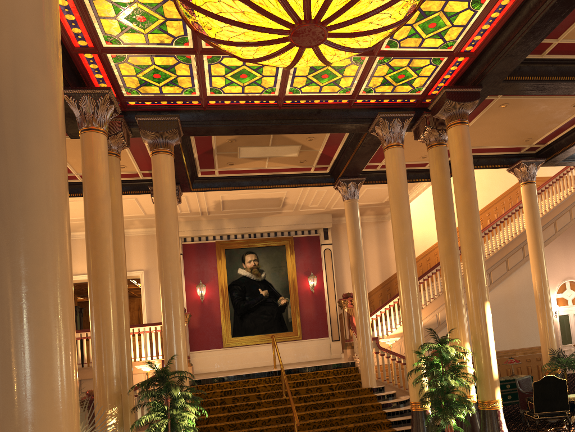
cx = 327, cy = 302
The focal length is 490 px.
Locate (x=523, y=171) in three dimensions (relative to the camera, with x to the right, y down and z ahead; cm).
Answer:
(470, -314, 1171)

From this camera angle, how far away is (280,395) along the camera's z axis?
1112cm

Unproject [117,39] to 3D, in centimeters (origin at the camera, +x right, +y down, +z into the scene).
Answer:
(-271, -335, 621)

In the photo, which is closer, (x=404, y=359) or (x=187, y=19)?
(x=187, y=19)

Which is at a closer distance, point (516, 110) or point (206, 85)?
point (206, 85)

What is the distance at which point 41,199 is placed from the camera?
2.14 meters

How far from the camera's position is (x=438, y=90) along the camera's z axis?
8.42 metres

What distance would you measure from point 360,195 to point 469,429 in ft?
27.5

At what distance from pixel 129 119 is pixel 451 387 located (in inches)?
265

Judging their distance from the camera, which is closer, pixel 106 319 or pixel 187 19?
pixel 187 19

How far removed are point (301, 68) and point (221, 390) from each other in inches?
281

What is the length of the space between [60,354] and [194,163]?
909cm

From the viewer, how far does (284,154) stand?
10.6m

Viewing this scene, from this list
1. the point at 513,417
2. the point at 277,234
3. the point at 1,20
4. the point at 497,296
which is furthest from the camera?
the point at 277,234

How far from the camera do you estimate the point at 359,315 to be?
1145cm

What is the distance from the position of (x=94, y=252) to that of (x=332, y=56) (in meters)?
4.07

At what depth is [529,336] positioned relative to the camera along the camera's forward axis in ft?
45.0

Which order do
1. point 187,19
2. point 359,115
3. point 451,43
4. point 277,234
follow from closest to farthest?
point 187,19 → point 451,43 → point 359,115 → point 277,234

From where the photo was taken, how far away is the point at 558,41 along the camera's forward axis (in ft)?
24.0

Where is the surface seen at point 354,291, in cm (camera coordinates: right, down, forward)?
(66, -27, 1156)

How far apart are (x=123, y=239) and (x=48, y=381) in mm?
6071

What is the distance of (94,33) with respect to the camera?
601 cm

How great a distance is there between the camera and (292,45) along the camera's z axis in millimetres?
5771
